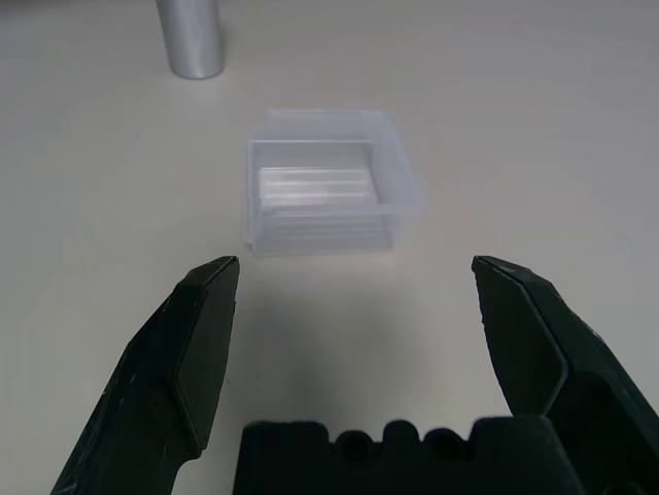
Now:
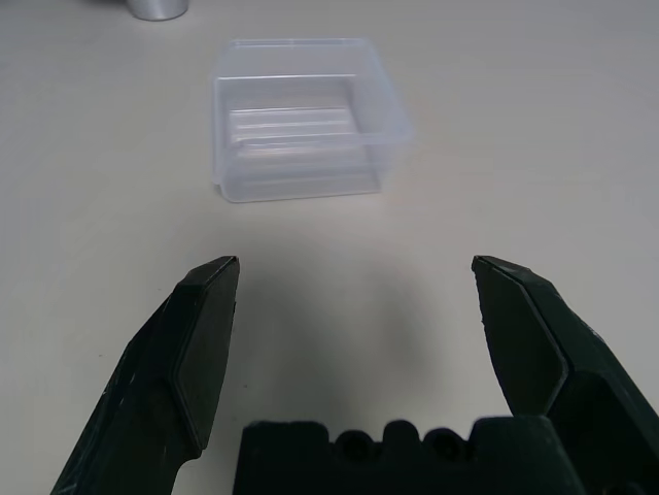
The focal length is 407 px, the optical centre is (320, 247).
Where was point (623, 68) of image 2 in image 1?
[623, 138]
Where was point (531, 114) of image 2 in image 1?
[535, 181]
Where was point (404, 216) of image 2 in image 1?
[414, 275]
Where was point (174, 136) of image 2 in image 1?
[211, 190]
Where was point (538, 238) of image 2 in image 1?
hidden
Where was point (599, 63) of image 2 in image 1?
[601, 132]
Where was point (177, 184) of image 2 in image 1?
[213, 236]
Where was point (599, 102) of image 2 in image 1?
[600, 170]
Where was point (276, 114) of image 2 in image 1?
[302, 173]
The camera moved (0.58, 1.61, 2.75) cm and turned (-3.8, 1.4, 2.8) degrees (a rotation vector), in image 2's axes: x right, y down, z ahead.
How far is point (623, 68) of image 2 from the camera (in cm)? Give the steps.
In image 1: (623, 138)
Lens distortion: too large to triangulate
Estimated depth: about 37.4 cm
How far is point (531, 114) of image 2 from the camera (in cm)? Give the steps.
In image 1: (535, 181)
Lens distortion: small
Corrected for the turn = (535, 181) rotated by (3.8, -1.4, -2.8) degrees = (521, 144)
Shift in y = 144 - 114 = 30 px
Pixels from centre = 144 - 247 = -103 px
Depth = (focal length * move down - pixels from centre * move ahead) / shift = (407 * 1.61 - (-103) * 2.75) / 30 = (655.27 - (-283.25)) / 30 = 938.52 / 30 = 31.3 cm
